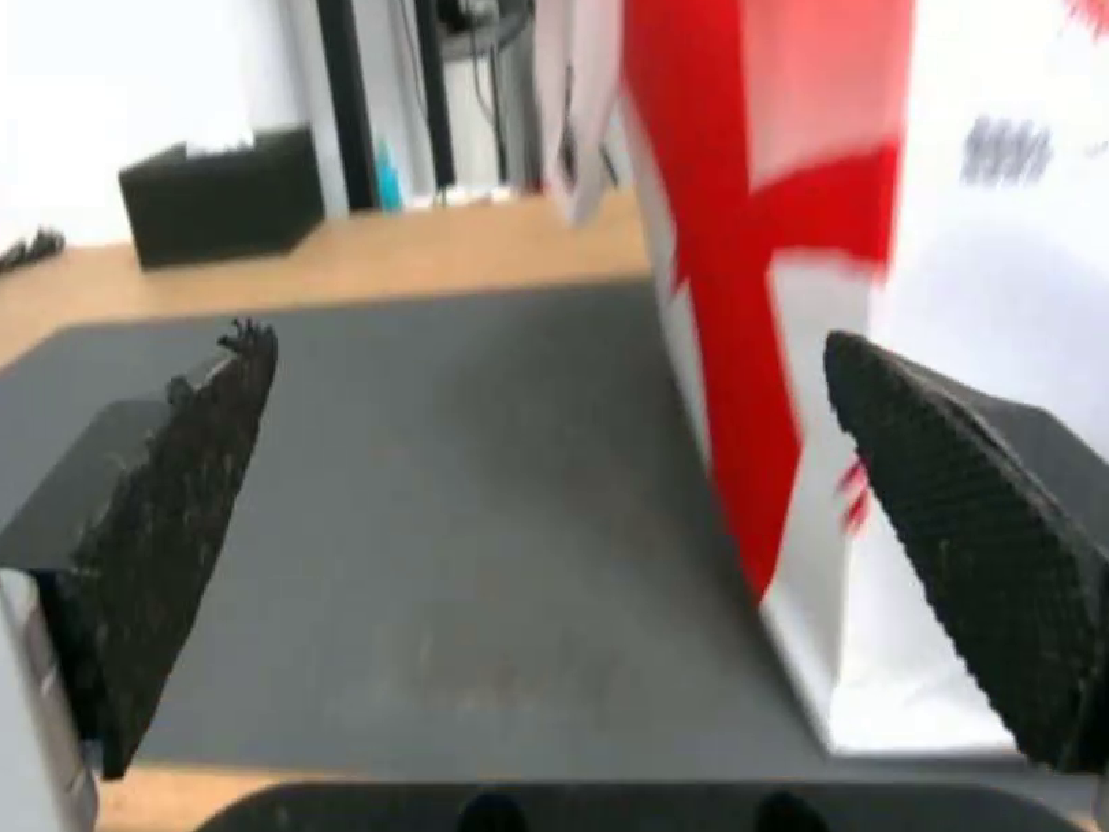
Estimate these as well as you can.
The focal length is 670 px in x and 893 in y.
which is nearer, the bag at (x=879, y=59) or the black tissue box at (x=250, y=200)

That would be the bag.

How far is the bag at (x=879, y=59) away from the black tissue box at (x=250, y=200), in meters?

Around 0.708m, point to point.

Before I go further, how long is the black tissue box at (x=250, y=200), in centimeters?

around 22.5cm

